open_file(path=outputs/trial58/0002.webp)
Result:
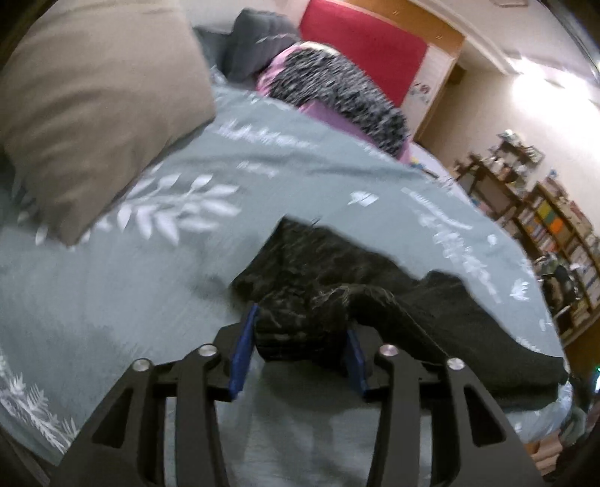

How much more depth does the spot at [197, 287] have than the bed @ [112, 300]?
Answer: 5.2 centimeters.
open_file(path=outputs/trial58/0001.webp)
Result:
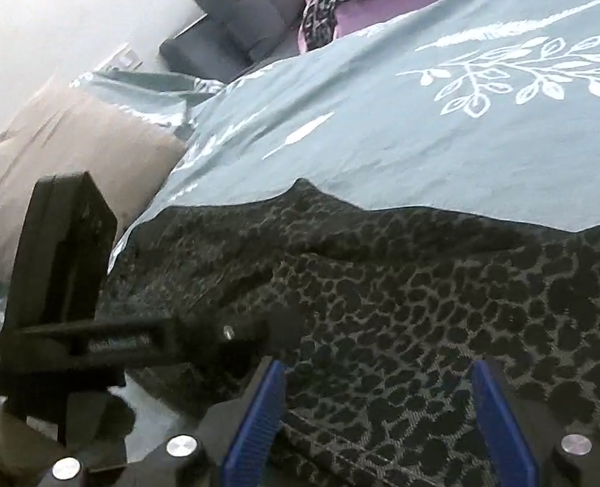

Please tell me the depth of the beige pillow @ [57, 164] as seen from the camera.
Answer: 69.9 centimeters.
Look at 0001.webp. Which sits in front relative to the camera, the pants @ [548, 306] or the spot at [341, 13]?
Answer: The pants @ [548, 306].
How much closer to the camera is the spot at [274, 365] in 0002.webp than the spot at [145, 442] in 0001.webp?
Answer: 9.8 centimeters.
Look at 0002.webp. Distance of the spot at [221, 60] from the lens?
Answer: 81.1 centimeters.
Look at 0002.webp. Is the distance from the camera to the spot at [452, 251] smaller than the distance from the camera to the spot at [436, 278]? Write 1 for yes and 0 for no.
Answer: 0
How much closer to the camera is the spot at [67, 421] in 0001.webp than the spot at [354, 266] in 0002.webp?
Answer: 9.3 centimeters.
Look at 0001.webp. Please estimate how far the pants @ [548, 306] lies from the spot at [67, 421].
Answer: 21.4 centimeters.
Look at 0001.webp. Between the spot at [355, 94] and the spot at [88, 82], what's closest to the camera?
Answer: The spot at [355, 94].
